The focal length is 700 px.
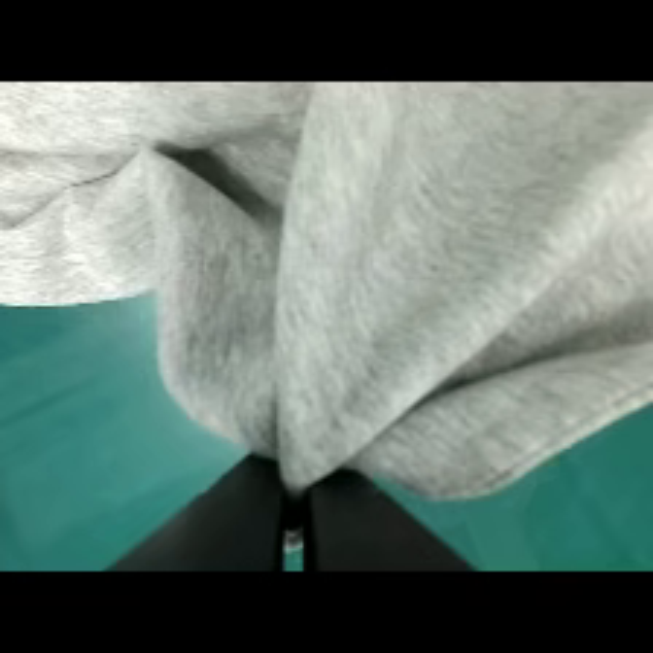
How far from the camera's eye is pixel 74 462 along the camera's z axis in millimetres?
283

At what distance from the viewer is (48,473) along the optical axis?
0.935ft

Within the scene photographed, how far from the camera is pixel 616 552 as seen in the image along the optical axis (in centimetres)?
29.0

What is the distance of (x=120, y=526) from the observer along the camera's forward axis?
0.29 meters

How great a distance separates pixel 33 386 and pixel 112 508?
0.197 feet

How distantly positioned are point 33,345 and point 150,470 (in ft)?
0.22

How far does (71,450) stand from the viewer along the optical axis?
282mm

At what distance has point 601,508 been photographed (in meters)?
0.29

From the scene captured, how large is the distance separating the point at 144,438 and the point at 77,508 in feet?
0.14

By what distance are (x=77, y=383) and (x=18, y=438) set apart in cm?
3.5

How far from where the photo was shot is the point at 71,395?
0.904ft

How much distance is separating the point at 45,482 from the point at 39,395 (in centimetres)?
3.8

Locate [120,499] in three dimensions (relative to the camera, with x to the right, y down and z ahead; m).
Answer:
(-0.075, 0.067, 0.288)

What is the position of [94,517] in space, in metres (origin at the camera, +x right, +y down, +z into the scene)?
(-0.087, 0.074, 0.289)

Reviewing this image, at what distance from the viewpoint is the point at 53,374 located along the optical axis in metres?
0.27

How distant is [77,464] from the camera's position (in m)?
0.28

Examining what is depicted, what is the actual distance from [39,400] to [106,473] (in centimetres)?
4.0

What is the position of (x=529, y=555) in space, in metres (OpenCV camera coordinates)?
(0.092, 0.090, 0.288)
